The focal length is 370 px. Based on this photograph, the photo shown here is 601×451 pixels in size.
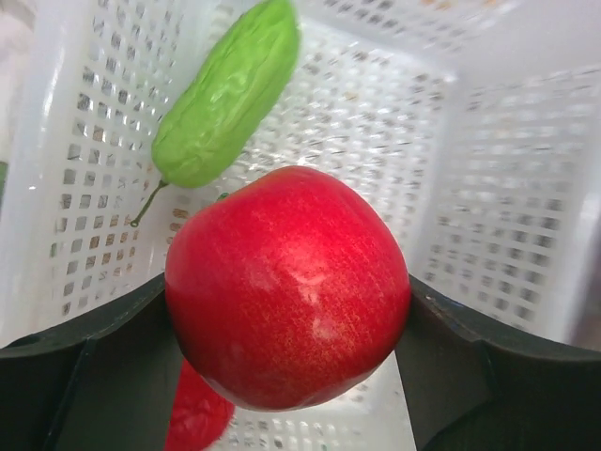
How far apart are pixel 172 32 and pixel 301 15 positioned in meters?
0.085

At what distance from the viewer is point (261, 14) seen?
20.1 centimetres

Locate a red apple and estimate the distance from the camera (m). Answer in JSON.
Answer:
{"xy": [286, 287], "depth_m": 0.092}

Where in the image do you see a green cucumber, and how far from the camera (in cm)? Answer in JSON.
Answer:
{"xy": [225, 94], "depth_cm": 19.7}

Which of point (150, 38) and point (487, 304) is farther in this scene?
point (487, 304)

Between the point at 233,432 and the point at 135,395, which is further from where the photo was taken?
the point at 233,432

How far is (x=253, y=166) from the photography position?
24.9 cm

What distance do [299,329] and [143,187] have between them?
0.164 metres

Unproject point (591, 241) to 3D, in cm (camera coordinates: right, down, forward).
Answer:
(15.4, 0.7, 18.8)

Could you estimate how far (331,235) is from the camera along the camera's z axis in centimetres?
9.8

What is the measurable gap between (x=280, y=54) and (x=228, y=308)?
15.9 cm

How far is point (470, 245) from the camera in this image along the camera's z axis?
0.788 ft

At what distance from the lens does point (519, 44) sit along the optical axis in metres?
0.219

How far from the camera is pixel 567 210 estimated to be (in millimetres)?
193

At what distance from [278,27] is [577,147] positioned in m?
0.172

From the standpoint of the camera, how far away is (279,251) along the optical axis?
0.308ft

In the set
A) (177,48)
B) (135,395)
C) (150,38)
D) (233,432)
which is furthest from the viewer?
(233,432)

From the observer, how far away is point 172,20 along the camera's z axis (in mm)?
208

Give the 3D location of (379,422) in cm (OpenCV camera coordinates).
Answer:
(7.0, 15.6, 29.5)
